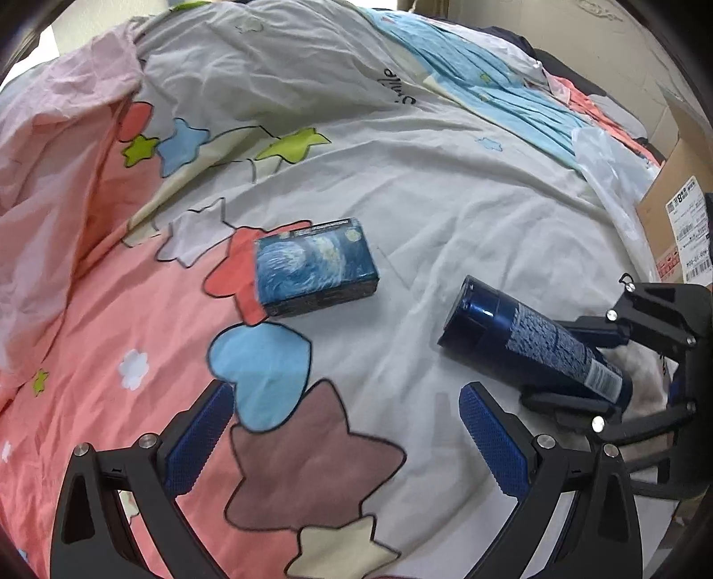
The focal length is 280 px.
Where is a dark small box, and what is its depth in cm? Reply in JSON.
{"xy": [317, 266], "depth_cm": 13.9}
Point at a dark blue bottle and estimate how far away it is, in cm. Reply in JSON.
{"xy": [518, 346], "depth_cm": 11.1}
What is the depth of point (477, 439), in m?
0.088
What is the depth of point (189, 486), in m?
0.063
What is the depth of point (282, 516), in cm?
10.4
